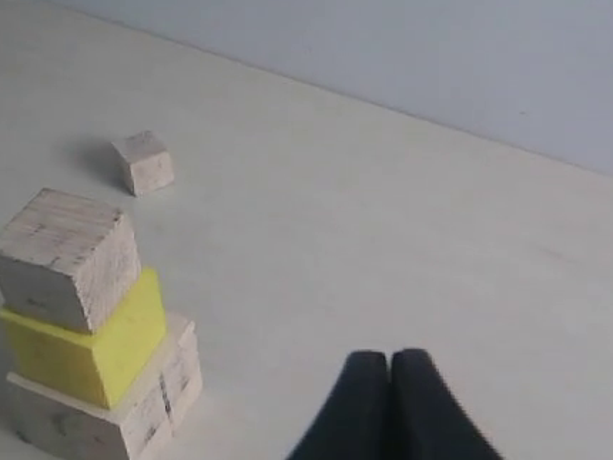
If you slide a sheet of paper up over the printed photo from its bottom edge, which of the medium-small pale cube at <146, 163> or the large cube at <117, 442> gets hidden first?
The large cube.
Would nudging the camera leftward bring the yellow cube at <94, 366> closer to the middle of the view?
Yes.
If a point cloud filter discards everything beyond a cutoff distance, which of the medium-small pale cube at <146, 163> or the yellow cube at <94, 366> could survive while the other is cut?
The yellow cube.
Someone says the yellow cube at <94, 366> is farther from the camera than the medium-small pale cube at <146, 163>. Are they right?
No.
If detections are sorted by top-left-origin y in descending order, which comes first, the yellow cube at <94, 366> or the medium-small pale cube at <146, 163>?
The yellow cube.
